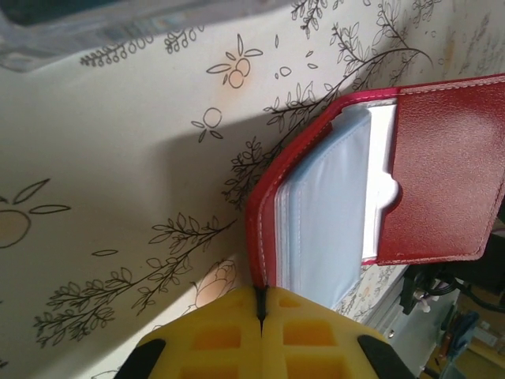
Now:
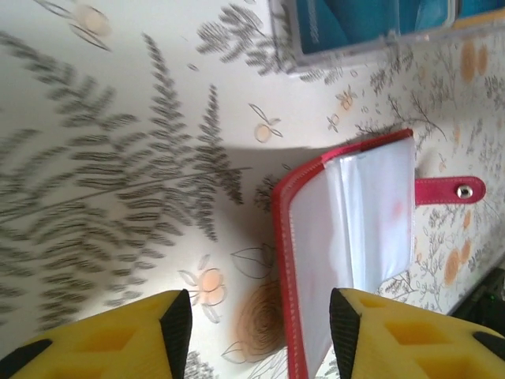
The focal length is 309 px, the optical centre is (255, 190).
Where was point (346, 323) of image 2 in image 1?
on the gripper
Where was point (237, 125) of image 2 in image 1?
out of view
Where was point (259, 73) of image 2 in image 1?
out of view
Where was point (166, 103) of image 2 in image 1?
out of view
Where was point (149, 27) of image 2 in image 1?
out of view
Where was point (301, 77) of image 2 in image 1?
[81, 60]
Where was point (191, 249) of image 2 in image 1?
out of view
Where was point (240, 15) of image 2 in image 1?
out of view
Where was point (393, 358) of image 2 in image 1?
on the gripper
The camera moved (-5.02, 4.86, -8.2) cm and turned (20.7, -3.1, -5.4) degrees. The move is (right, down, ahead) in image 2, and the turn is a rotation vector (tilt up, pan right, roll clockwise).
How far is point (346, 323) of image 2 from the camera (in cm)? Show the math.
Same point in image 1: it moves with the camera, so can't triangulate
Estimated depth ≈ 7.8 cm
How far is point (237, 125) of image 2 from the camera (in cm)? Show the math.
Same point in image 1: out of view, so can't triangulate
Estimated depth ≈ 12.7 cm
